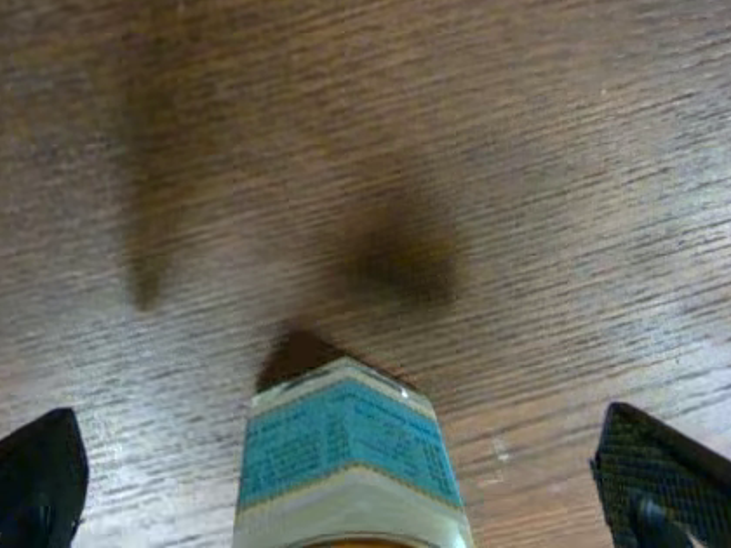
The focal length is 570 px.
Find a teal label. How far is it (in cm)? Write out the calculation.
Position in the image: (342, 427)
Opposite edges: (246, 444), (442, 444)
Apparent span = 442 - 246 = 196 px
True span ≈ 3.6 cm
Distance = focal length × true span / apparent span = 570 × 3.6 / 196 = 10.5 cm
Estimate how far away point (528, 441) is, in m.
0.13
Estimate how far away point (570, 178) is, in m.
0.10
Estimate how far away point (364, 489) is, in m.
0.09
